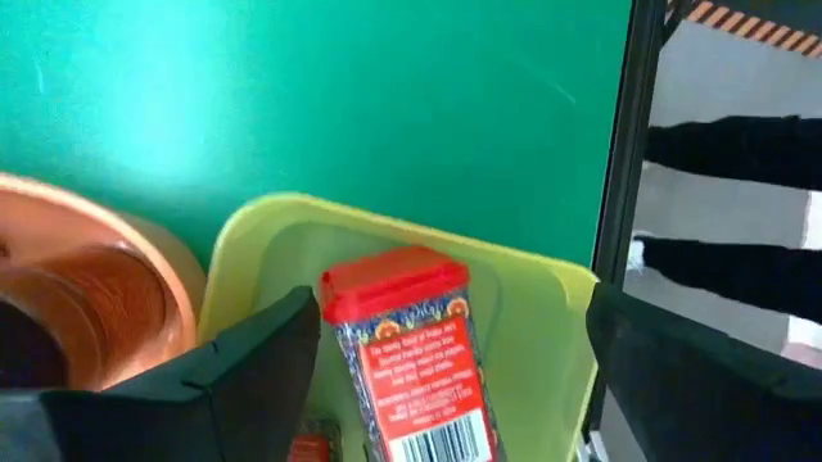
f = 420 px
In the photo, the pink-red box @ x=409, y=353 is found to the left of the gripper.
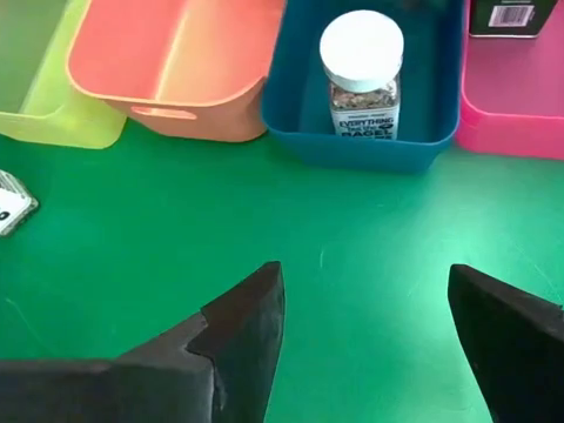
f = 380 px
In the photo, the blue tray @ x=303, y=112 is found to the left of the gripper.
